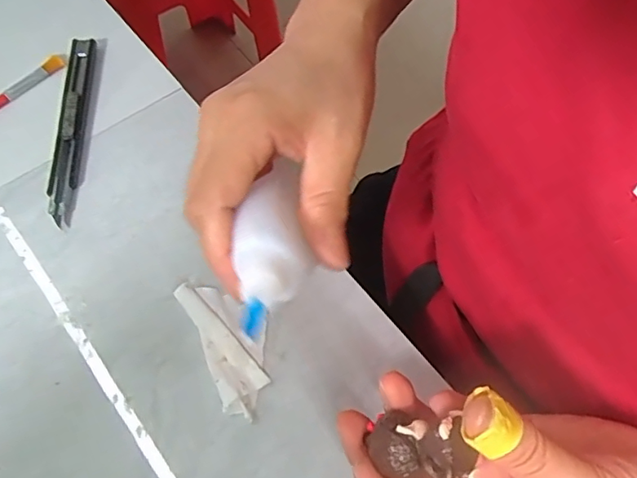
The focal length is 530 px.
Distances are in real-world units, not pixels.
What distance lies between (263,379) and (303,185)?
0.365ft

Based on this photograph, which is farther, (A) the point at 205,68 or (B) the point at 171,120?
(A) the point at 205,68

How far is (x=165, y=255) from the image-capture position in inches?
12.21

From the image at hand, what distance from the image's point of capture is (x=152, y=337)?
0.288 m

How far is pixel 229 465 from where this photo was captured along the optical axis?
10.38 inches

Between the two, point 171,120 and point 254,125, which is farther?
point 171,120

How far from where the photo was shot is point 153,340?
0.942 feet

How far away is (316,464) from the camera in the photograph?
10.47 inches

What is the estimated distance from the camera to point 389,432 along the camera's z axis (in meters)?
0.203

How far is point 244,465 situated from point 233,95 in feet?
0.582

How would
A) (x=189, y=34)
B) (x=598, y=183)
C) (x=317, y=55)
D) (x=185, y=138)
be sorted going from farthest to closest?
(x=189, y=34), (x=185, y=138), (x=317, y=55), (x=598, y=183)

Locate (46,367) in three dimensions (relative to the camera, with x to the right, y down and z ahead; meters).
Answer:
(-0.144, 0.068, 0.281)

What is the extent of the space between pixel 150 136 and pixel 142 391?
164 millimetres

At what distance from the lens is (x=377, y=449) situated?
0.678 feet

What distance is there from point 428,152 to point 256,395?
21.0 centimetres

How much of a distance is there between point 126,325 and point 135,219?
0.216ft

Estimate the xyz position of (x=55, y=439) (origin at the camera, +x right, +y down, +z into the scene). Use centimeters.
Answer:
(-13.0, 9.9, 26.2)

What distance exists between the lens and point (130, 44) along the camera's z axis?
38.3 cm

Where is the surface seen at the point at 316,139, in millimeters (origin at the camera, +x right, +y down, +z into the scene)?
(-1, -42, 225)

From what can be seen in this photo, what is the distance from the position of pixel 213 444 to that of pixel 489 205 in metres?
0.178

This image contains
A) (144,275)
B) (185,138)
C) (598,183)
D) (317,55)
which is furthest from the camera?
(185,138)

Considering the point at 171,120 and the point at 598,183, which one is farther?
the point at 171,120

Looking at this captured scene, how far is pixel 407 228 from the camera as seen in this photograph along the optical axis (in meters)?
0.364
